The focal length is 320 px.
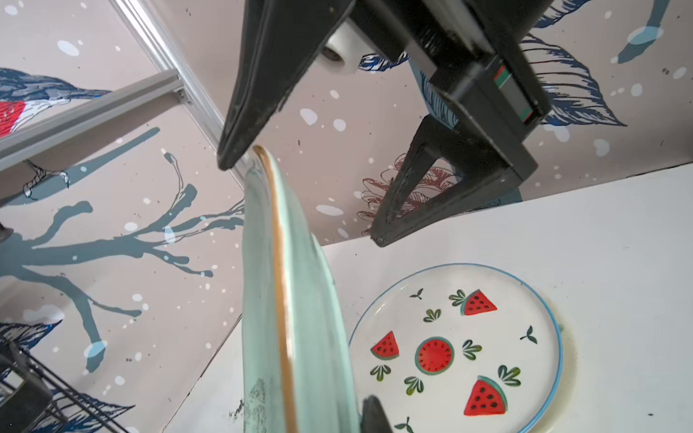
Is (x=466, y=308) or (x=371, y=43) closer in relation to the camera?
(x=371, y=43)

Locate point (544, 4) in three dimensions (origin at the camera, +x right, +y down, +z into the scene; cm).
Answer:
(7.0, -7.0, 11.9)

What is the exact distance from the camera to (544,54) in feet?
1.388

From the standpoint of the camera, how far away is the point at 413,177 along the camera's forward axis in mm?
196

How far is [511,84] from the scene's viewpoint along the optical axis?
0.412ft

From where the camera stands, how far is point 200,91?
0.653 meters

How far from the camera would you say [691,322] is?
26.1 cm

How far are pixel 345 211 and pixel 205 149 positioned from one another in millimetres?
324

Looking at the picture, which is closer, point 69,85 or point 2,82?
point 2,82

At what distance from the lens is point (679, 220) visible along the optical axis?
335 millimetres

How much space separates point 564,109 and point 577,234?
17.4 centimetres

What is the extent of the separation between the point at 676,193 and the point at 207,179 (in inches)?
28.60

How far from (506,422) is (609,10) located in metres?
0.426

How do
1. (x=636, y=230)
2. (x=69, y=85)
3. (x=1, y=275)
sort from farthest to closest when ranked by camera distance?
(x=69, y=85) → (x=1, y=275) → (x=636, y=230)

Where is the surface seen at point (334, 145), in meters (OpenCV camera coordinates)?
(-0.023, -0.125, 0.612)

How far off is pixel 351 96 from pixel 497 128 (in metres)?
0.442

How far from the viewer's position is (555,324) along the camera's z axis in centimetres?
28.2

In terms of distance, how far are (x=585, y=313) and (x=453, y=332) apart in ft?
0.396

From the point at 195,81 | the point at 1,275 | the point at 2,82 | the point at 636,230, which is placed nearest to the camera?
the point at 636,230

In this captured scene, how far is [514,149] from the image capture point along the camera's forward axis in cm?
14.1

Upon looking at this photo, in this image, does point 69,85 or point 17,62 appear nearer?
point 17,62

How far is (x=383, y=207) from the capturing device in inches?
7.76

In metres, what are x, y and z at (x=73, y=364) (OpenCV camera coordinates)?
(-0.394, 0.200, 0.448)
